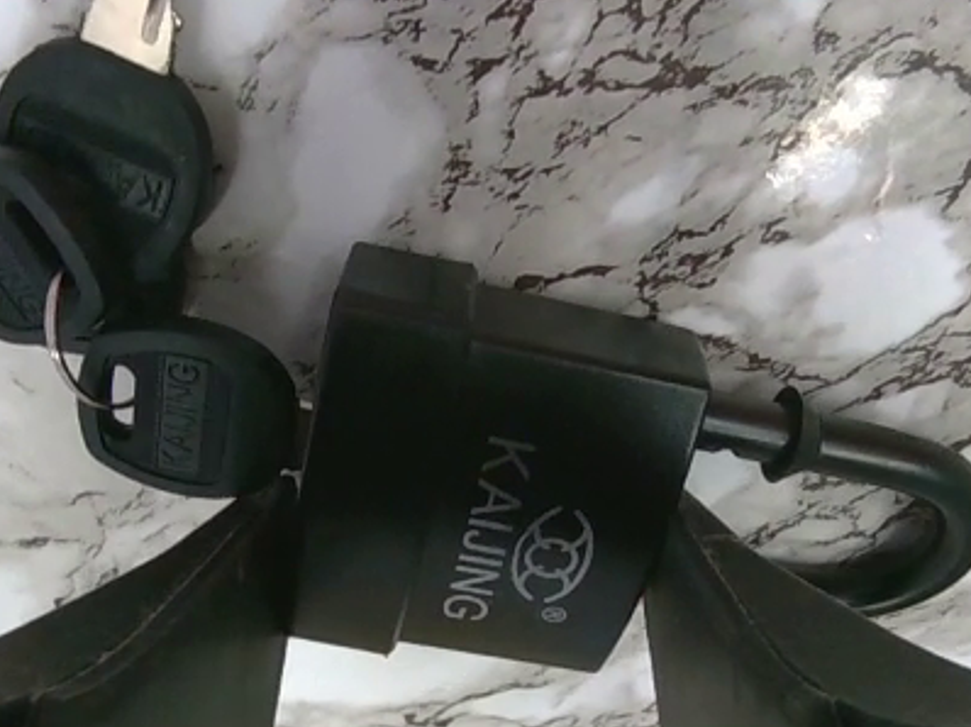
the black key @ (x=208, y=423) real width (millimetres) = 32
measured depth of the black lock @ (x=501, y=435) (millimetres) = 122
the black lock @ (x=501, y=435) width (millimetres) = 49
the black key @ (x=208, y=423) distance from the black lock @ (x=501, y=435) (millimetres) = 43
